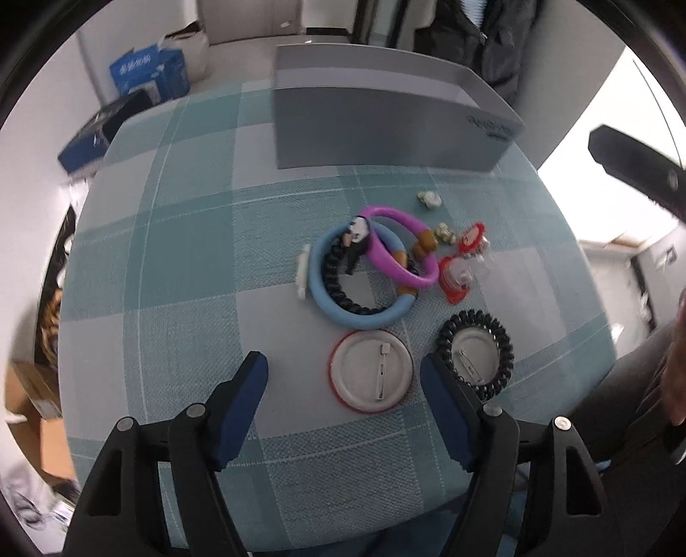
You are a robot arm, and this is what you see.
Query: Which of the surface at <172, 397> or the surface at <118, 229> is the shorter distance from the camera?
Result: the surface at <172, 397>
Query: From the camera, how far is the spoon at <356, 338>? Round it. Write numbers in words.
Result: no spoon visible
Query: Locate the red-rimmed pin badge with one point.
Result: <370, 370>
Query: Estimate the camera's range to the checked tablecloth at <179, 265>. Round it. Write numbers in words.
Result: thirteen centimetres
